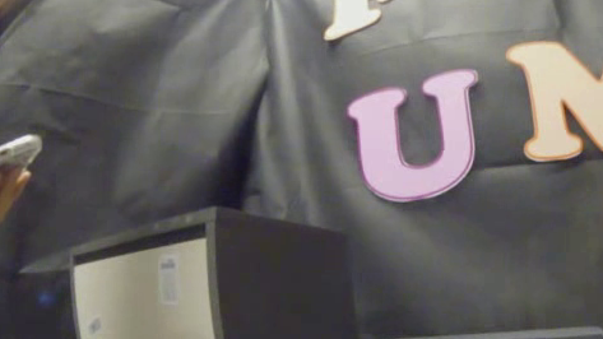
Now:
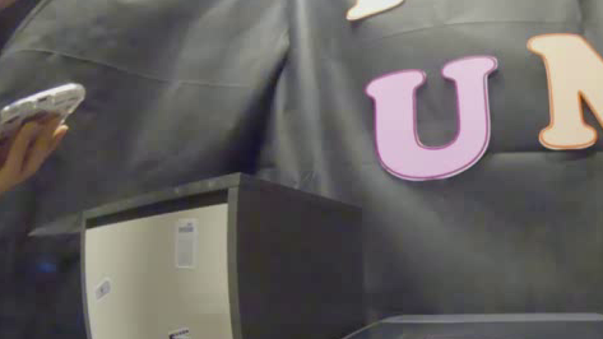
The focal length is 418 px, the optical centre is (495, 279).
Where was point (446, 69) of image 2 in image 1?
[427, 85]
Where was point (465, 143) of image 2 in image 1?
[450, 160]
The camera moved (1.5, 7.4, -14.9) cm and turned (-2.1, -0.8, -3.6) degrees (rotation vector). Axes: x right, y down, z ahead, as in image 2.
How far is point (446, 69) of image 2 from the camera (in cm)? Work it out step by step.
In image 1: (427, 85)
Lens distortion: too large to triangulate
Depth by eye ≈ 79.0 cm
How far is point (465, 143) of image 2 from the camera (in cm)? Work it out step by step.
In image 1: (450, 160)
Lens distortion: too large to triangulate
Depth by eye ≈ 80.2 cm
